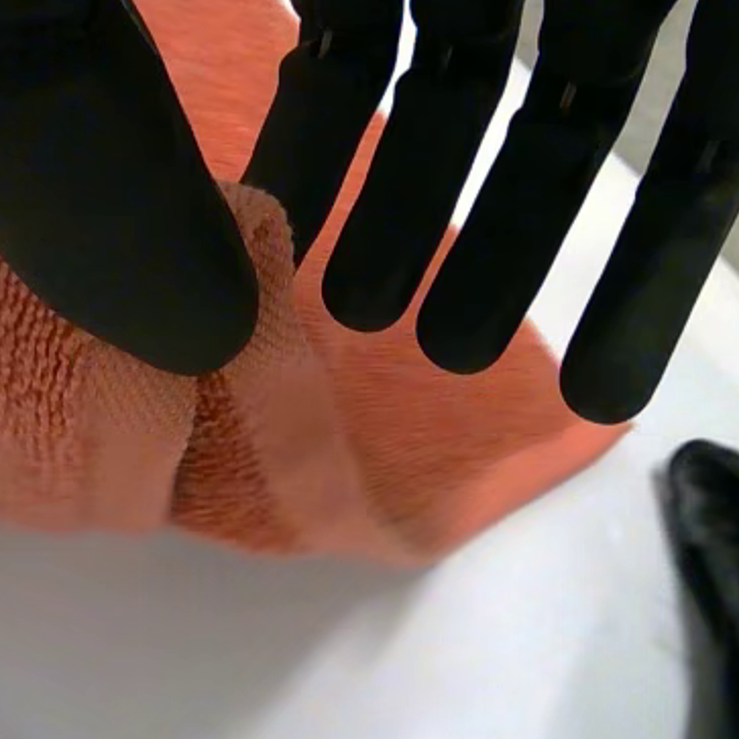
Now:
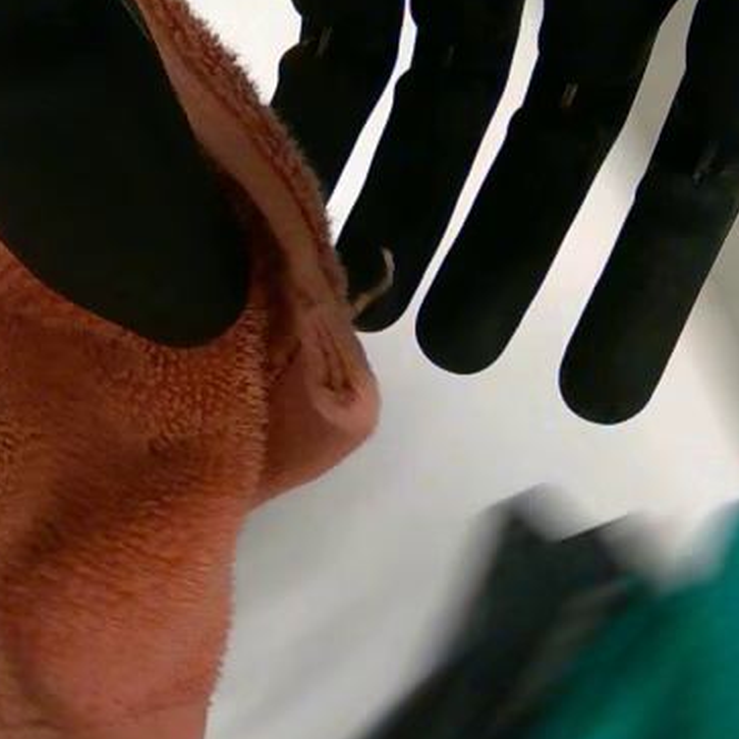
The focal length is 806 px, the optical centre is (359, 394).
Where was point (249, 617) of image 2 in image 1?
[503, 698]
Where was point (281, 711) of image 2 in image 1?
out of view
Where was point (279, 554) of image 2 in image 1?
[495, 605]
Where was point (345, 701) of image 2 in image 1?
out of view
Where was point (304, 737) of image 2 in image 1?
out of view
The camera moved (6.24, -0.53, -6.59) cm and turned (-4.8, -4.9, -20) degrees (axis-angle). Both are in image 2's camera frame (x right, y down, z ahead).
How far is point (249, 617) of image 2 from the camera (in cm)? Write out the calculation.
Same point in image 1: (503, 698)
Lens distortion: small
With the camera's turn undone = (503, 698) rotated by (4.8, 4.9, 20) degrees = (468, 669)
Shift in x = 468 - 249 = 219 px
Pixels from centre = 468 - 359 = 109 px
Depth = (focal length * move right - pixels from centre * move ahead) / shift = (806 * 6.24 - 109 * (-6.59)) / 219 = (5029.44 - (-718.31)) / 219 = 5747.75 / 219 = 26.2 cm
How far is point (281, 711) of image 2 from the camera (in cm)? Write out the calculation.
Same point in image 1: out of view, so can't triangulate
Depth by eye ~ 25.9 cm
